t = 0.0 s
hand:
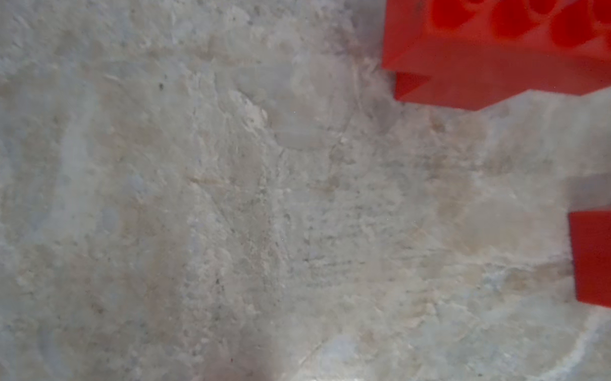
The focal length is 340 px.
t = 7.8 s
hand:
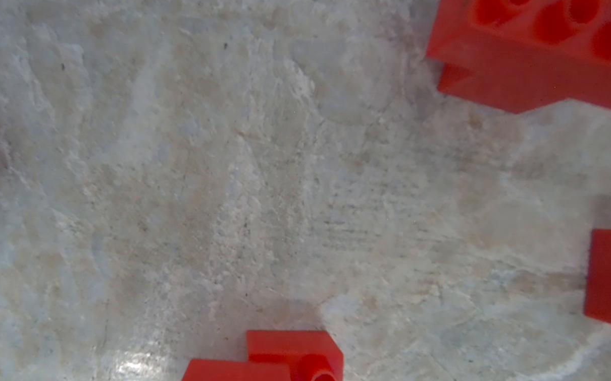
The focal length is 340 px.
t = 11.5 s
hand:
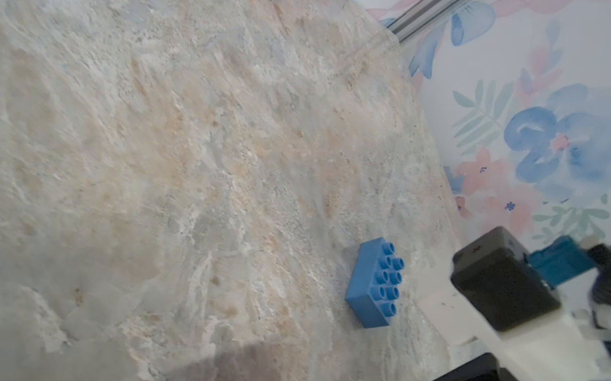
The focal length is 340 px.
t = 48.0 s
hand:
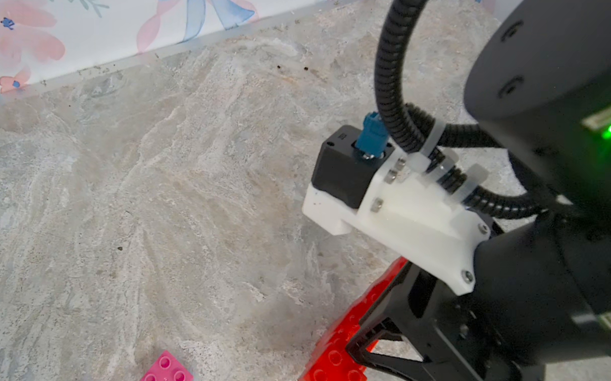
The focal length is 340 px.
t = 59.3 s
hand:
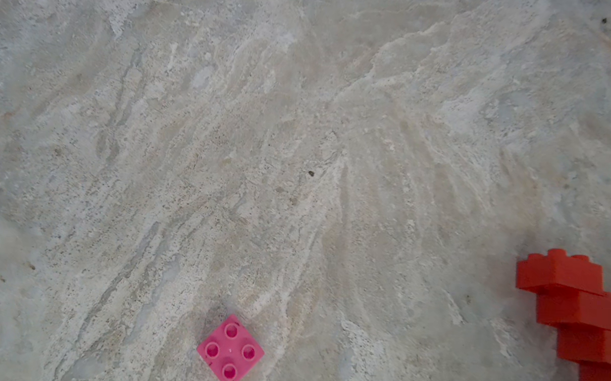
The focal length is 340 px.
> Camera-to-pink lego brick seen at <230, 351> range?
about 20.0 centimetres
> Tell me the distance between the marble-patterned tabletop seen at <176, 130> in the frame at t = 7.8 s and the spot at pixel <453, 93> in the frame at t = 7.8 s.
about 10.0 centimetres
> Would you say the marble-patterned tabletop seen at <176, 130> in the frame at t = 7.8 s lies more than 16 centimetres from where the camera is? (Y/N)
N
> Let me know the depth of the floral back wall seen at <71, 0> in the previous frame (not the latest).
about 36.3 centimetres
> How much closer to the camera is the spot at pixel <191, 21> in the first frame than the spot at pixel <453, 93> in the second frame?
3.1 centimetres
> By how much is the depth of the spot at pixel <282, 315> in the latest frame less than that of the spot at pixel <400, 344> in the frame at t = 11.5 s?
6.7 centimetres
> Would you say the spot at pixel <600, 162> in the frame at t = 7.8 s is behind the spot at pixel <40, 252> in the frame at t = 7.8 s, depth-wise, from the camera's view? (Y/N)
Y
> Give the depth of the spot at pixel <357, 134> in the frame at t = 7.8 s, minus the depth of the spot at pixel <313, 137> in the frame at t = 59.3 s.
-15.2 centimetres
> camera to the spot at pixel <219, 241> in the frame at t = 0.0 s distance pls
about 10.6 centimetres
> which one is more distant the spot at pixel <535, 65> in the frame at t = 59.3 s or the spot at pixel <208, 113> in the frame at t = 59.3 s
the spot at pixel <535, 65> in the frame at t = 59.3 s
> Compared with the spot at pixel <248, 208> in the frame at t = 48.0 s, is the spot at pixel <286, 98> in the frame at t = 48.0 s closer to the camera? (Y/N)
N
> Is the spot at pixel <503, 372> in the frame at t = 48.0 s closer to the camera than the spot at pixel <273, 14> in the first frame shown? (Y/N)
N
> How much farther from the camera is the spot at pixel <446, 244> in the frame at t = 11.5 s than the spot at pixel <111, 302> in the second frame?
36.4 centimetres
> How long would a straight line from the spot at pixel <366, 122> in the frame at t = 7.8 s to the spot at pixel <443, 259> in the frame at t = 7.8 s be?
about 5.7 centimetres
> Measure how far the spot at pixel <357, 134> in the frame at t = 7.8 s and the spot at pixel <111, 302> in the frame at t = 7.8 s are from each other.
about 10.9 centimetres
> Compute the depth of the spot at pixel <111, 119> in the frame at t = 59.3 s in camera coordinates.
about 25.0 centimetres
